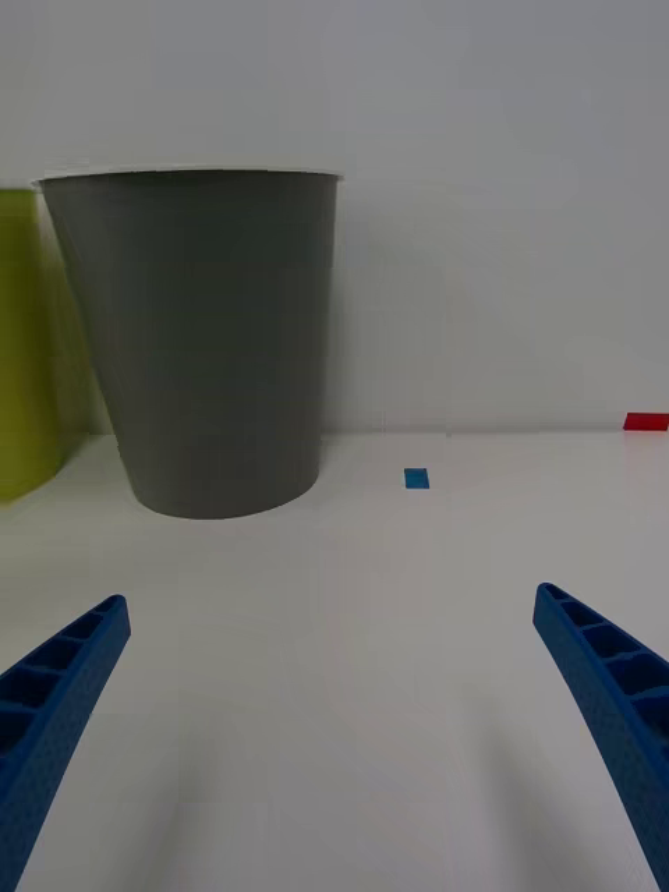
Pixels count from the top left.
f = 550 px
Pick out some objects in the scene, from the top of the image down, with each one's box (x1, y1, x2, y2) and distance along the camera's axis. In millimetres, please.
gray paper cup: [40, 170, 339, 518], 328 mm
blue square sticker: [404, 468, 429, 489], 456 mm

